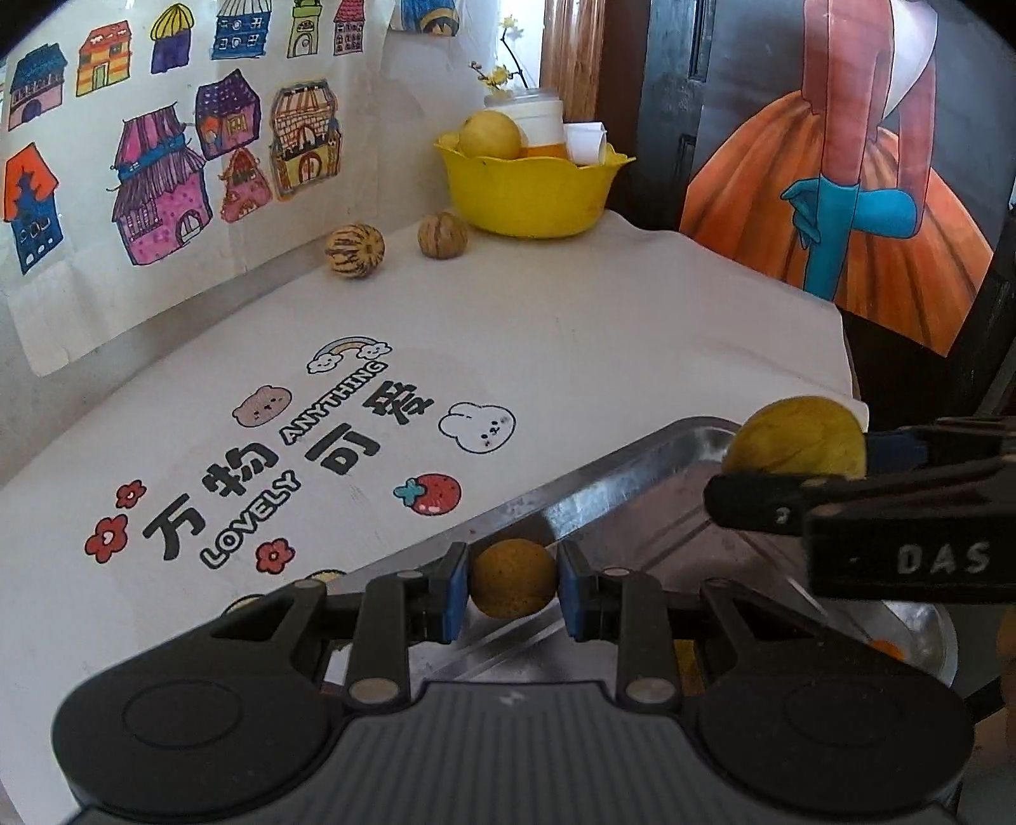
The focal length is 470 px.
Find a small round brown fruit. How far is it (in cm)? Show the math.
Pixel: (513, 582)
Edges: (513, 539), (513, 619)
Apparent span = 619 - 539 = 80 px
Real span ≈ 2.5 cm
Distance = focal length · real span / apparent span = 470 · 2.5 / 80 = 14.7 cm
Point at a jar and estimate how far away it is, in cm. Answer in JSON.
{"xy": [538, 110], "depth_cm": 37.8}
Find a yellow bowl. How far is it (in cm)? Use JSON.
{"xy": [527, 196], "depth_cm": 40.6}
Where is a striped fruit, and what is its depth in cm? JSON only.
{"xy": [354, 250], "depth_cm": 35.8}
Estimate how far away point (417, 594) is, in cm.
10.4
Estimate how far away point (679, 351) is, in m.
0.330
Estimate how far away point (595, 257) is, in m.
0.447
